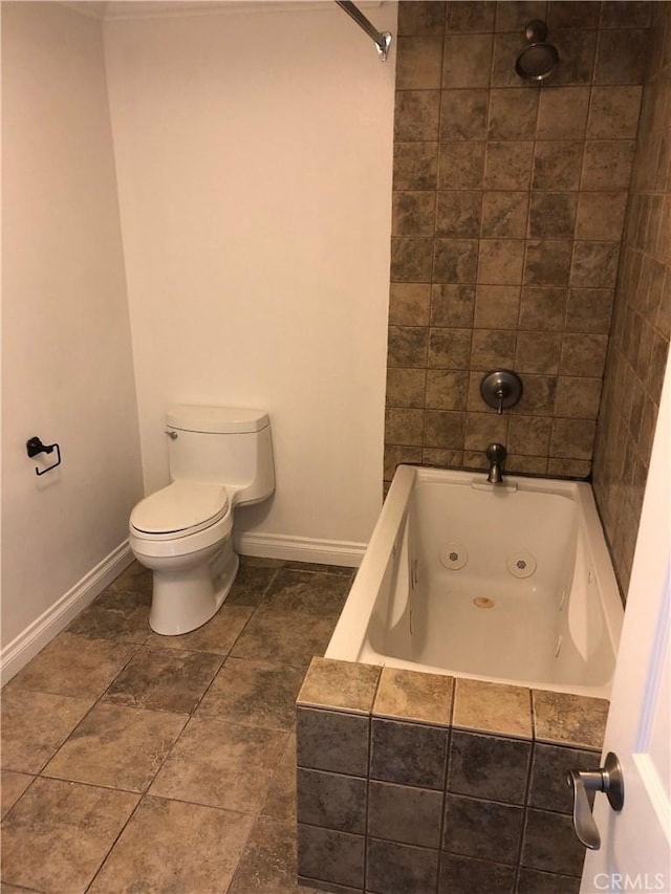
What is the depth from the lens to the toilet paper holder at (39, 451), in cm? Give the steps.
Edges: (37, 436), (37, 476)
Real size parallel to the image plane ≈ 13.5 cm
Size in pixels = 476 − 436 = 40 px
Focal length ≈ 710 px
Depth = focal length × real size / size in pixels = 710 × 13.5 / 40 = 239.6 cm
